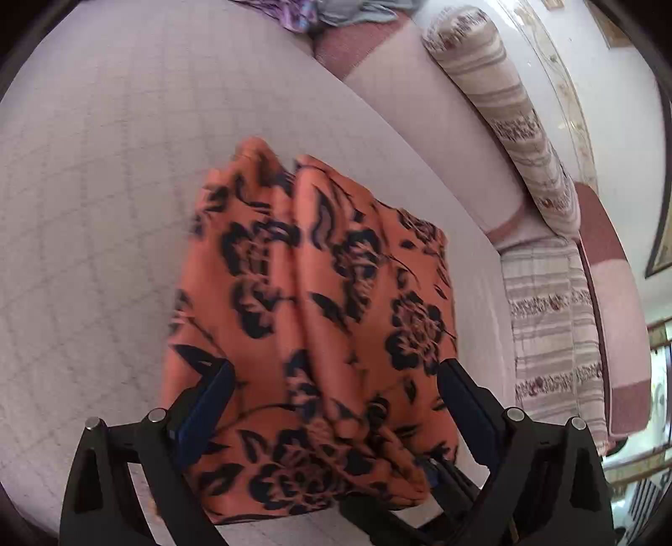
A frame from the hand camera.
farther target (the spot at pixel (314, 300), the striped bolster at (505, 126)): The striped bolster at (505, 126)
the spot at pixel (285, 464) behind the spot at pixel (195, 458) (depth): 6.8 centimeters
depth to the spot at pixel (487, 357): 48.5 centimeters
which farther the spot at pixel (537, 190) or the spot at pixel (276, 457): The spot at pixel (537, 190)
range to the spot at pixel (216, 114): 19.2 centimeters
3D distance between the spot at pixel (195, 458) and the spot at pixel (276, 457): 8.1 centimeters
